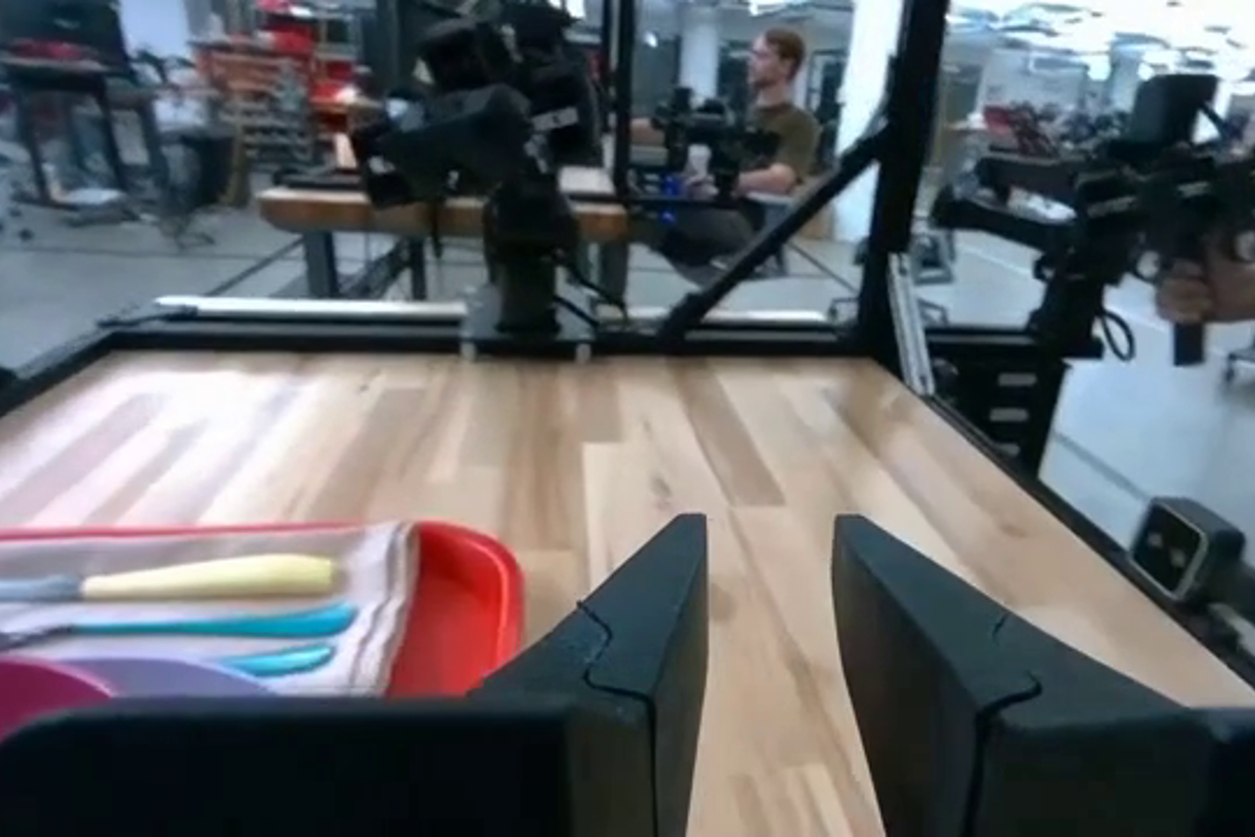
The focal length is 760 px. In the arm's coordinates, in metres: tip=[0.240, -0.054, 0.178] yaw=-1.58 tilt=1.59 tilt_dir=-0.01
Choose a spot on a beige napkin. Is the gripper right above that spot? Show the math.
Beige napkin: at (373, 549)
Where the gripper would land: below the picture
Error right in the picture ≈ -0.175 m
Error up in the picture ≈ 0.243 m
Picture right, in the arm's axes = (cos(yaw), sin(yaw)) = (cos(-1.58), sin(-1.58)) = (-0.009, -1.000)
Picture up, in the arm's axes = (-sin(yaw), cos(yaw)) = (1.000, -0.009)
Move = error right * picture right + error up * picture up = -0.175 * (-0.009, -1.000) + 0.243 * (1.000, -0.009) = (0.245, 0.173) m
Target = tip + move = (0.240, -0.054) + (0.245, 0.173) = (0.485, 0.119) m
Distance to move = sqrt(0.245^2 + 0.173^2) = 0.300 m
Lined up (within 0.02 m)? 0.300 >= 0.02, so no
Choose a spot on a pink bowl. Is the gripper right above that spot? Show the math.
Pink bowl: at (17, 689)
Where the gripper would land: below the picture
Error right in the picture ≈ -0.198 m
Error up in the picture ≈ 0.074 m
Picture right, in the arm's axes = (cos(yaw), sin(yaw)) = (cos(-1.58), sin(-1.58)) = (-0.009, -1.000)
Picture up, in the arm's axes = (-sin(yaw), cos(yaw)) = (1.000, -0.009)
Move = error right * picture right + error up * picture up = -0.198 * (-0.009, -1.000) + 0.074 * (1.000, -0.009) = (0.076, 0.197) m
Target = tip + move = (0.240, -0.054) + (0.076, 0.197) = (0.316, 0.143) m
Distance to move = sqrt(0.076^2 + 0.197^2) = 0.211 m
Lined up (within 0.02 m)? 0.211 >= 0.02, so no
